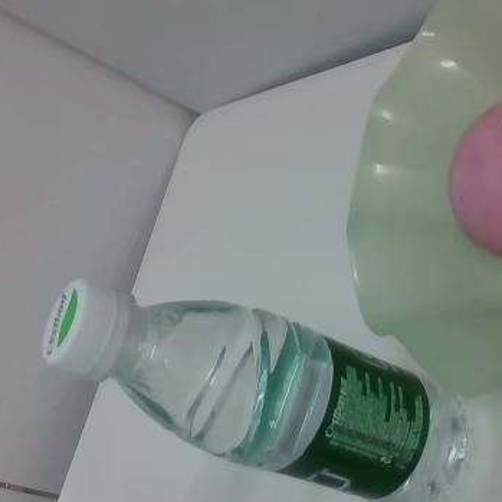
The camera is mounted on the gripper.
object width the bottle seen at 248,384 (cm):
5.7
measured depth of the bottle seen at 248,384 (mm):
317
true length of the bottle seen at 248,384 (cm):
18.0
